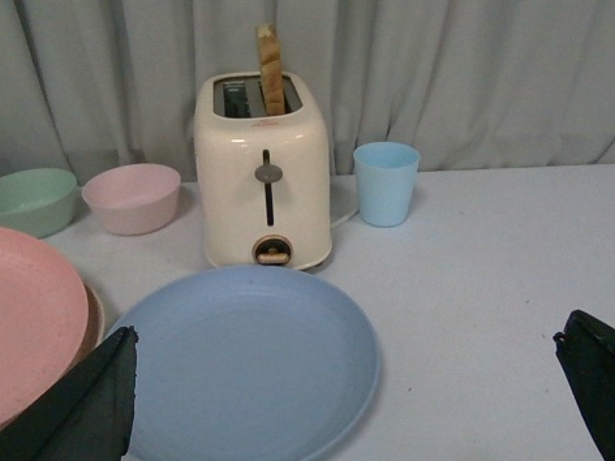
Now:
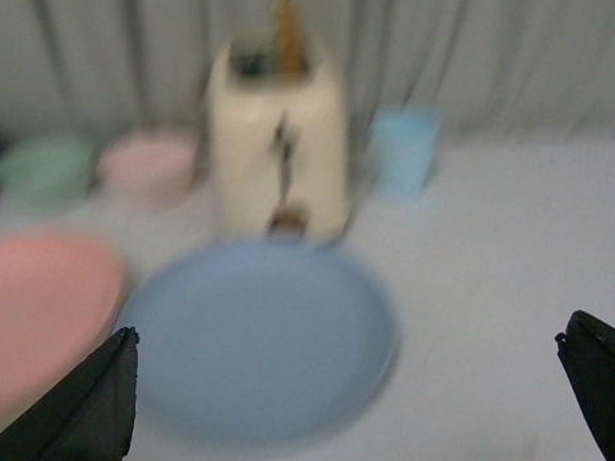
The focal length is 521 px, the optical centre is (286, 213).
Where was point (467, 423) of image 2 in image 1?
[451, 452]
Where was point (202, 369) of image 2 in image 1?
[185, 397]
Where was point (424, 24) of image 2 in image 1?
[405, 59]
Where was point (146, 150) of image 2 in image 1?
[131, 177]
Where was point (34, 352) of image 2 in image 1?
[12, 380]
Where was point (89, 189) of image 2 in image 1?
[72, 215]
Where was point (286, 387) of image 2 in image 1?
[270, 416]
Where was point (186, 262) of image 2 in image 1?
[170, 289]
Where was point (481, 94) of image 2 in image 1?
[461, 127]
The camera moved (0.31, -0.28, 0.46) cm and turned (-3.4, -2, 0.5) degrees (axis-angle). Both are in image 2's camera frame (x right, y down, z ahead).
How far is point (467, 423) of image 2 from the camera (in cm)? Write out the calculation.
In image 1: (451, 452)
Lens distortion: small
Without the rotation = (451, 452) rotated by (3.4, 2, -0.5) degrees = (469, 417)
Disparity in y = 417 - 423 = -6 px, too small to triangulate
Depth ≈ 36.2 cm
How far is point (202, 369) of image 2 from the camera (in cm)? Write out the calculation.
In image 1: (185, 397)
Lens distortion: small
Without the rotation = (185, 397) rotated by (3.4, 2, -0.5) degrees = (207, 363)
Disparity in y = 363 - 369 = -6 px, too small to triangulate
Depth ≈ 41.1 cm
